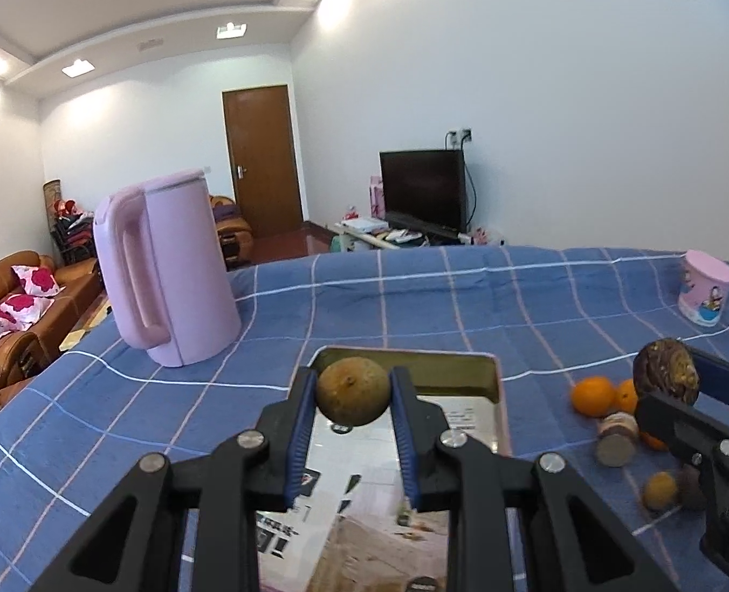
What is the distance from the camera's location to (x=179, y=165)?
3406 millimetres

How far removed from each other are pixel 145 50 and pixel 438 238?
4.014m

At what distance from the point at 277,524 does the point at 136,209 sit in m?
0.300

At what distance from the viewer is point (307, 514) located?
0.573 ft

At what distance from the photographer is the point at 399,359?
26.8cm

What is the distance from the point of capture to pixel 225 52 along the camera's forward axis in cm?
315.5

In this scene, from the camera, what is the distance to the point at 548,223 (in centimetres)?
129.1

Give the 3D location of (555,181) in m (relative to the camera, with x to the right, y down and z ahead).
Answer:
(0.827, -0.487, 1.192)

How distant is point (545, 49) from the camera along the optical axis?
3.105 feet

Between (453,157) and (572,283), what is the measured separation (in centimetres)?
131.9

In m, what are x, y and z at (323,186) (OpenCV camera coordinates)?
(-0.463, -1.258, 3.641)

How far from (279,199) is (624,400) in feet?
14.610

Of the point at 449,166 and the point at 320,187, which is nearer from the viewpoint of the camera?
the point at 449,166

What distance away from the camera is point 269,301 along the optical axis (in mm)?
443

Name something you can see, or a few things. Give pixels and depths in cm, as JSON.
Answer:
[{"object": "open pink rectangular metal tin", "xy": [502, 412], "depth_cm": 19.7}, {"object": "round brownish-green fruit", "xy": [352, 391], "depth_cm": 10.5}]

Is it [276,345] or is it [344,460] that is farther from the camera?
[276,345]

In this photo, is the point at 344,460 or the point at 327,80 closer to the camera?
the point at 344,460

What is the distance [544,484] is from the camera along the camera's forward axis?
0.058 m
